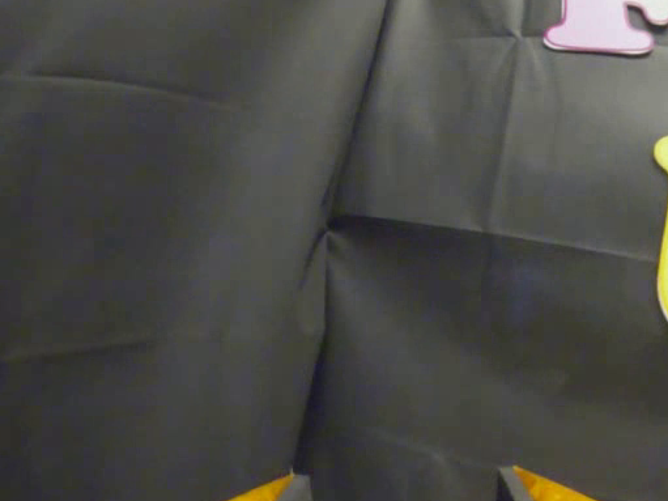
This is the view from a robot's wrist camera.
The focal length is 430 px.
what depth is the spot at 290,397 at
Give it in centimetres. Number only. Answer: 71.2
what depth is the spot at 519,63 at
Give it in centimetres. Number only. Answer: 58.5
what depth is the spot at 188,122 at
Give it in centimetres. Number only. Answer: 54.8
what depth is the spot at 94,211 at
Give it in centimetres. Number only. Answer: 47.3
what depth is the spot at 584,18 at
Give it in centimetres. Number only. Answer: 52.0
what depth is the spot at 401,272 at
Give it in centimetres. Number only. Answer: 68.3
